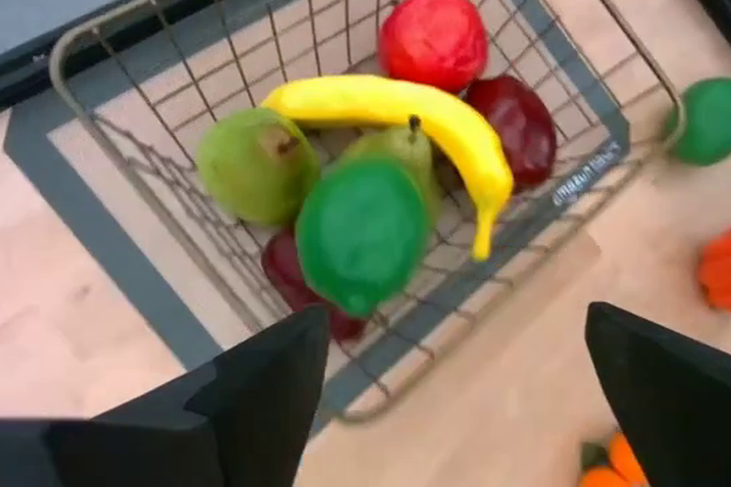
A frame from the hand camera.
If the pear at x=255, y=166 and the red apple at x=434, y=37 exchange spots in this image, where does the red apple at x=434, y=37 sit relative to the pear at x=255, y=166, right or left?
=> left
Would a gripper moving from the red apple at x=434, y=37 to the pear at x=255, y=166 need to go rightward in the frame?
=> no
